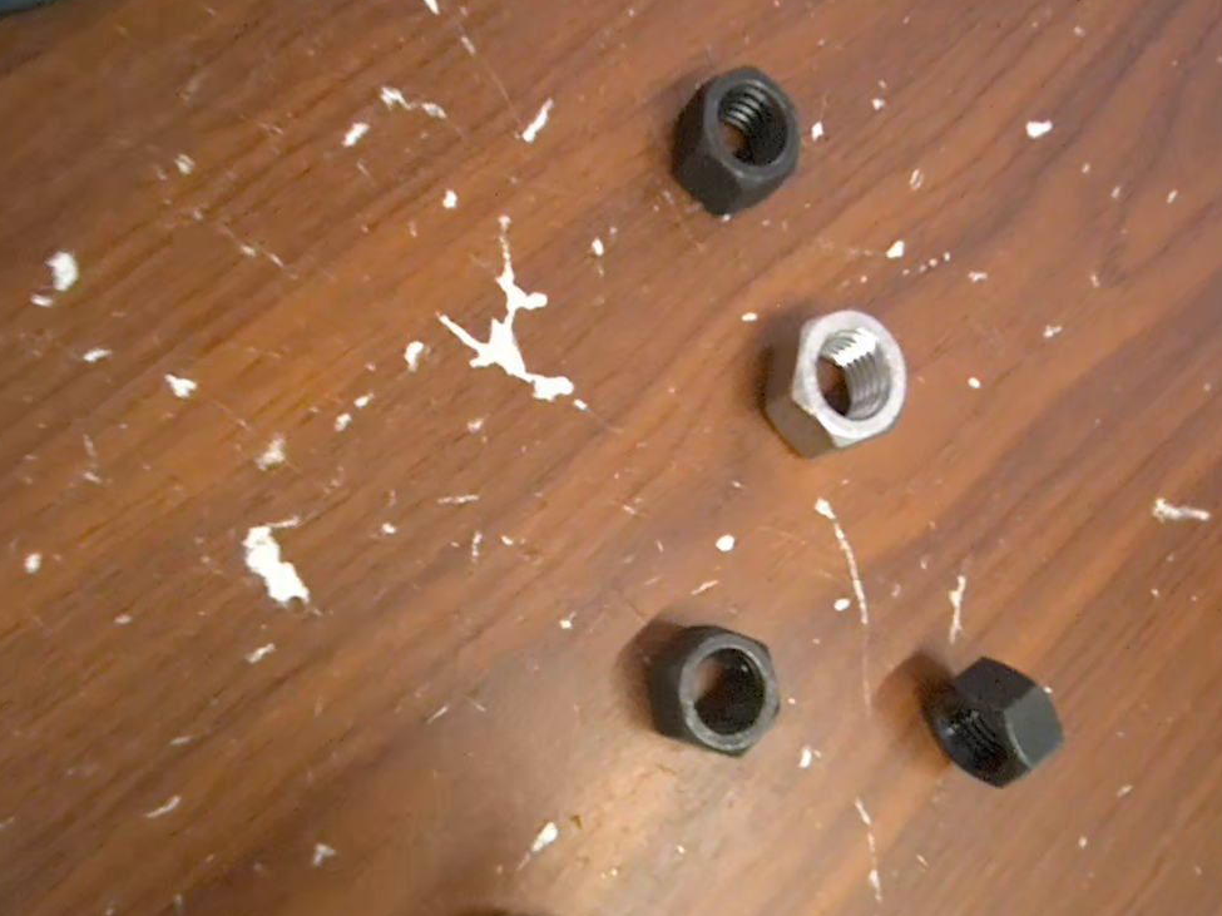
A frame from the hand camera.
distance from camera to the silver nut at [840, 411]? 0.171 m.
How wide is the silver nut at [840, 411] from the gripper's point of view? 0.028 m.
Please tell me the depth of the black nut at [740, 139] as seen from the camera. 0.170 m.
